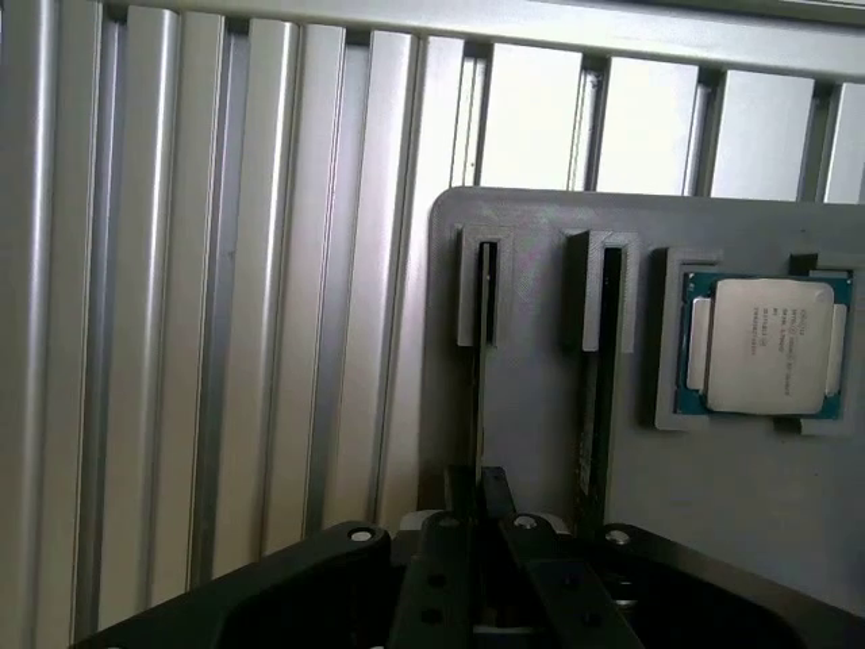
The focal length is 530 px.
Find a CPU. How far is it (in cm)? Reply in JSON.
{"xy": [762, 345], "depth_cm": 16.2}
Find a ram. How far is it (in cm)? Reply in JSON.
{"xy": [481, 353], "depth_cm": 15.1}
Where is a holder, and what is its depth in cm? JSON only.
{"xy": [533, 404], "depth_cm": 17.7}
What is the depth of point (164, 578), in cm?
18.5
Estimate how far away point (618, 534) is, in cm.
10.4
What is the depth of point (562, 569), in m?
0.089
